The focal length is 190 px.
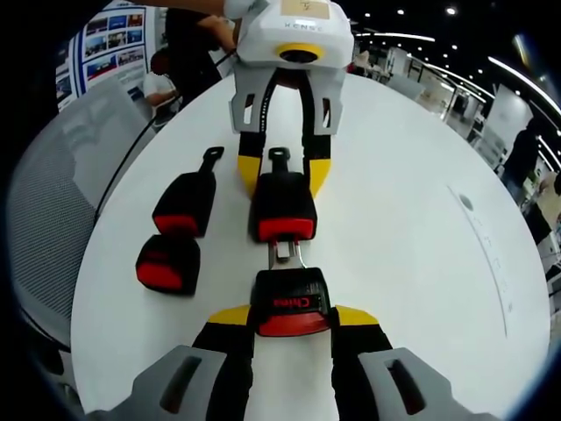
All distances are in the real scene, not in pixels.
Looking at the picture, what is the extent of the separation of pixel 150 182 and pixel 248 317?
0.236 metres

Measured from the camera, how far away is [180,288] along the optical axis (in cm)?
11.4

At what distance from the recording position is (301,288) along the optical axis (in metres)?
0.113

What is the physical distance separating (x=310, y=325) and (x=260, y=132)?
152 mm

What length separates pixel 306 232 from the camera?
15.4cm

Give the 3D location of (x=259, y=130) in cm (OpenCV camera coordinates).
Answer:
(-2.4, -7.5, 14.7)

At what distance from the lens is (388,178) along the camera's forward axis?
0.783 ft

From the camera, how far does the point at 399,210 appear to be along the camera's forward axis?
200 mm

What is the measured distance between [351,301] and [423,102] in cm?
509.3

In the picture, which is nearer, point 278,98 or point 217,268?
point 217,268

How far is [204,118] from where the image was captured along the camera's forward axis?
34.2cm

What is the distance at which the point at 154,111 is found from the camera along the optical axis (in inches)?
53.22

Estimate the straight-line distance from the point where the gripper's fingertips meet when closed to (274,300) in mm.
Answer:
25

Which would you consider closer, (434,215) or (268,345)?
(268,345)

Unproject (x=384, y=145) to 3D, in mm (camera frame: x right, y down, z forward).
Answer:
(188, -140, 305)

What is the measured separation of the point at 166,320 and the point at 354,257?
17.6cm

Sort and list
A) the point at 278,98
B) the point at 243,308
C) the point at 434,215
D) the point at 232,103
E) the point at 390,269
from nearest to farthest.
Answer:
the point at 243,308
the point at 232,103
the point at 390,269
the point at 434,215
the point at 278,98

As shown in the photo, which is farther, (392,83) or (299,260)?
(392,83)

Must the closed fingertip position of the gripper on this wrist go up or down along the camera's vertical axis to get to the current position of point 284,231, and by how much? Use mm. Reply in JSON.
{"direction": "up", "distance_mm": 51}

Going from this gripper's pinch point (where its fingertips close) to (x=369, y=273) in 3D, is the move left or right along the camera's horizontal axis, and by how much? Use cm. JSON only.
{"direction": "right", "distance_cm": 7.0}

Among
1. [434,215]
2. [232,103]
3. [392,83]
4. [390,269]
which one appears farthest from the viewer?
[392,83]

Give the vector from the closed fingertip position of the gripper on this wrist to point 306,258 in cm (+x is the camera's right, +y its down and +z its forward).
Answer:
(1.3, -2.6, 3.3)

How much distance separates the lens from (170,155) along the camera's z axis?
250 millimetres

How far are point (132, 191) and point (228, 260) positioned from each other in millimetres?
193

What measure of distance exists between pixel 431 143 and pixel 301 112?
1.214ft

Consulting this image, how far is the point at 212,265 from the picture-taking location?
0.148 metres

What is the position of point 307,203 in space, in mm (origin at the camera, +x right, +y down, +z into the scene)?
(17, -12, 157)
